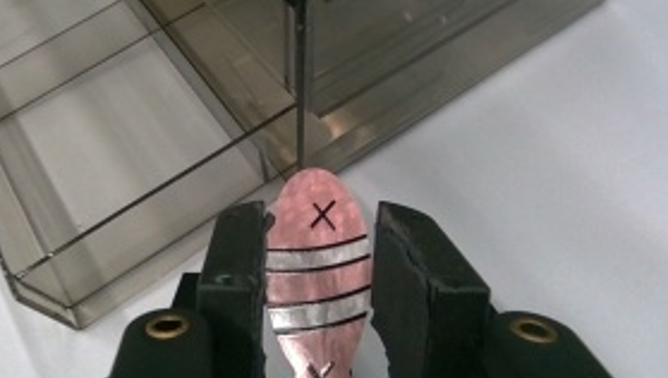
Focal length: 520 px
[request] Is the spot at column 609, row 10 more than 120 millimeters from where the picture was taken?
[reply] Yep
[request] how about the spot at column 271, row 32, is it farther than 50 millimeters from the camera
[reply] Yep
[request] Let me know the depth of the spot at column 209, row 309. Use millimetres. Roughly is fine. Just the number.
[reply] 68
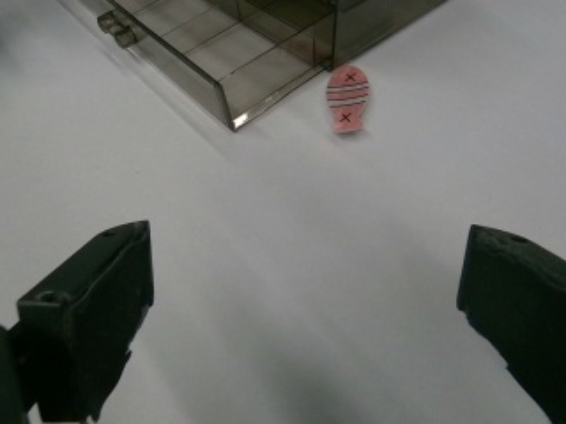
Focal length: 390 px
[request] Is the spot at column 377, row 354 more than 100 millimeters from where the picture was taken?
[reply] Yep
[request] how about the spot at column 101, row 225, is it farther than 270 millimeters from the camera
[reply] Nope
[request] Let me know the depth of the spot at column 62, row 227. Use millimetres. Roughly is fine. Just the number.
[reply] 177
